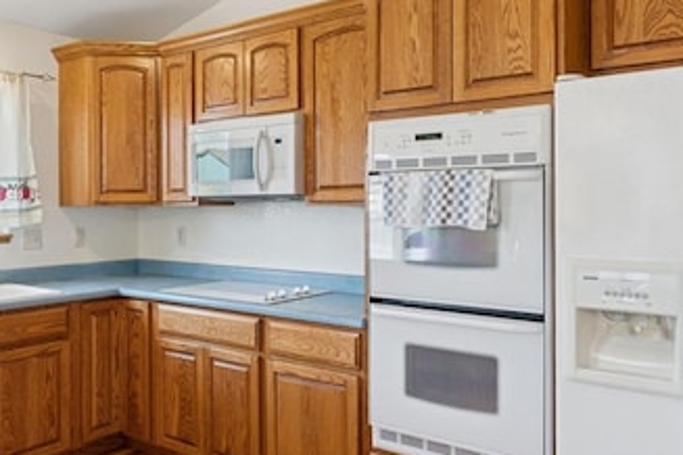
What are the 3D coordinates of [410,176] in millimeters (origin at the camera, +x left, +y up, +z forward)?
(-240, 184, 2286)

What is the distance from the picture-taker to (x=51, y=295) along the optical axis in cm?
301

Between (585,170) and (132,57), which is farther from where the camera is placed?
(132,57)

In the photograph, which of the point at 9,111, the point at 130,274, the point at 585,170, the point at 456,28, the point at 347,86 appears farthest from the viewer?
the point at 130,274

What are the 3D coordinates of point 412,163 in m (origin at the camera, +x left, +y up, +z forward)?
(-0.25, 0.23, 2.31)

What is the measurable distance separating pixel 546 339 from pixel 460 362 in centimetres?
31

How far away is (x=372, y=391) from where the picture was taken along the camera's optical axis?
2.44m

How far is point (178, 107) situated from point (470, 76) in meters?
1.84

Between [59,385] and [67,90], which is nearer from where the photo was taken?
[59,385]

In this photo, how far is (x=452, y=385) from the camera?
224cm

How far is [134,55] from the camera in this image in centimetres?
354

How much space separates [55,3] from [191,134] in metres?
1.04

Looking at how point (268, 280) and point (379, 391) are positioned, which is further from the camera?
point (268, 280)

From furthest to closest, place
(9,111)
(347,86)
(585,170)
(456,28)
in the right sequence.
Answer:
(9,111)
(347,86)
(456,28)
(585,170)

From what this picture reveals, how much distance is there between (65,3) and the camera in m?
3.36

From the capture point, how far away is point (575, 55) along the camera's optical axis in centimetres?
218

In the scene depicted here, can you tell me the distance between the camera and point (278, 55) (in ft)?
10.0

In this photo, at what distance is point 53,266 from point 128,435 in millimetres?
1106

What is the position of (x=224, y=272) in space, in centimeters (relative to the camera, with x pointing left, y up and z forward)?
(70, -27, 370)

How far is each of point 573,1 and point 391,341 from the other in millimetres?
1336

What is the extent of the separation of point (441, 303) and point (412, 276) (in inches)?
5.8

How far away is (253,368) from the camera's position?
2822mm

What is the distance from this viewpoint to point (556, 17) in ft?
6.81
